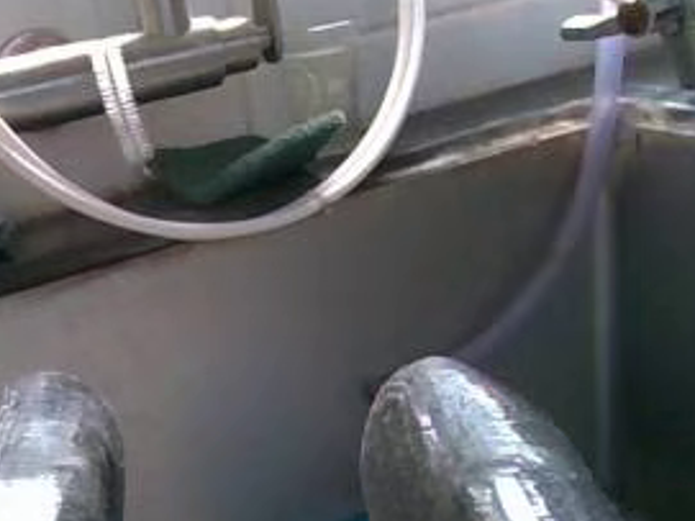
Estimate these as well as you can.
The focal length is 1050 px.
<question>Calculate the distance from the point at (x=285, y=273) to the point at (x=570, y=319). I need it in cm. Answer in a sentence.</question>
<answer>That's roughly 15.7 cm.</answer>
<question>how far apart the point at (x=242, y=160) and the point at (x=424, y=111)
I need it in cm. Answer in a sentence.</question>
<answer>That's roughly 12.6 cm.</answer>
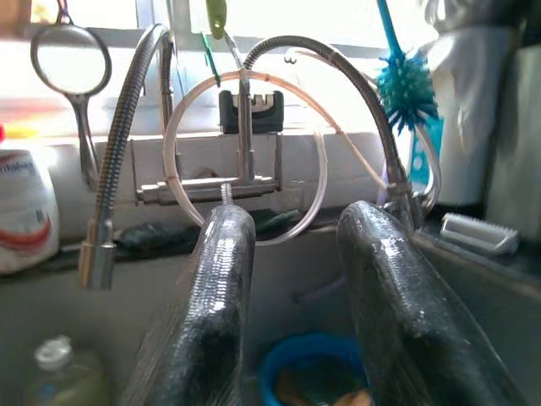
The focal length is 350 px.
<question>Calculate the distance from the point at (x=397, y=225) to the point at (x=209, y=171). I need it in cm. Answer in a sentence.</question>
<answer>That's roughly 39.6 cm.</answer>
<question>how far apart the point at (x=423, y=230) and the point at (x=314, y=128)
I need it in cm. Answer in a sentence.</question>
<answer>That's roughly 21.0 cm.</answer>
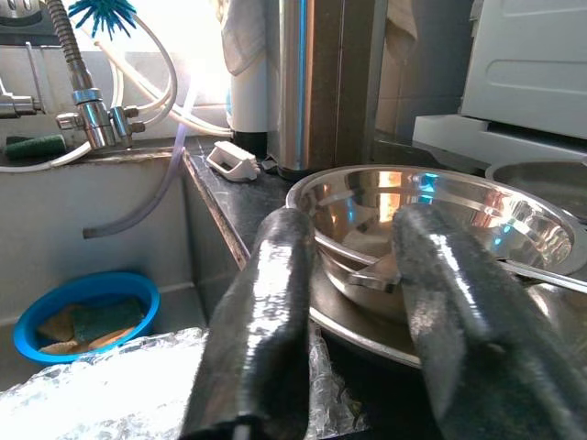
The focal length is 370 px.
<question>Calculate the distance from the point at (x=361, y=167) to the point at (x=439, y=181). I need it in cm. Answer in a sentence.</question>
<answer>That's roughly 4.9 cm.</answer>
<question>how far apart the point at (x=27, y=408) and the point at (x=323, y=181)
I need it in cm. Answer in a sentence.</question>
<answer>That's roughly 16.5 cm.</answer>
